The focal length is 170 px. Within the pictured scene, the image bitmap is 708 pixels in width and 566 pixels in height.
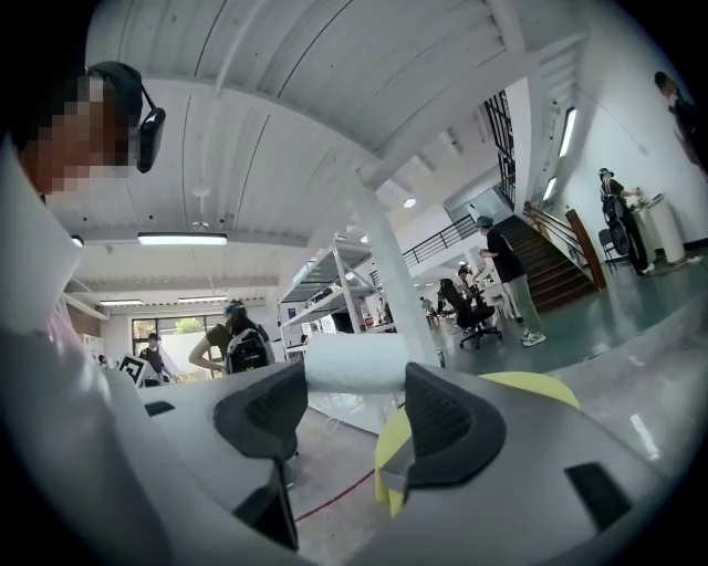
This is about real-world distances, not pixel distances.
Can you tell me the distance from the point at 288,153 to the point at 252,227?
4.477 feet

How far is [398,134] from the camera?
1458 millimetres

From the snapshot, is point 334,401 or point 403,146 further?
point 334,401

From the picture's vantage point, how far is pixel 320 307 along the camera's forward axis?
1.94m

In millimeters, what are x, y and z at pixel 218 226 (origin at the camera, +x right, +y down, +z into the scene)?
(-2071, -811, 1989)

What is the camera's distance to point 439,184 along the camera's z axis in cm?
610.3

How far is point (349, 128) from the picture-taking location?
53.63 inches

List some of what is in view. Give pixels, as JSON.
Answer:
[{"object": "white roll", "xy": [356, 362]}]

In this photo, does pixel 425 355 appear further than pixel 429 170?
No

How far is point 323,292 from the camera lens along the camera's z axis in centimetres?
296.3

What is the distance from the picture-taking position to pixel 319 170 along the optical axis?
5.904ft

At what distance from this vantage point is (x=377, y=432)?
3.720 feet

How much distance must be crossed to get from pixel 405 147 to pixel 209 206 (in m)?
2.47

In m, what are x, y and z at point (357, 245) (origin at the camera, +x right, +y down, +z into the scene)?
(0.003, -0.373, 1.770)

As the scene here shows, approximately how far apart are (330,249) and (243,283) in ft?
11.09

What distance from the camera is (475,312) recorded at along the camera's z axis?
2.12m

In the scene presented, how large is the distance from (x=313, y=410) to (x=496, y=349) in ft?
8.98

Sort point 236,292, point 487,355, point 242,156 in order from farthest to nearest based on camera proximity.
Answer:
point 236,292 > point 487,355 > point 242,156
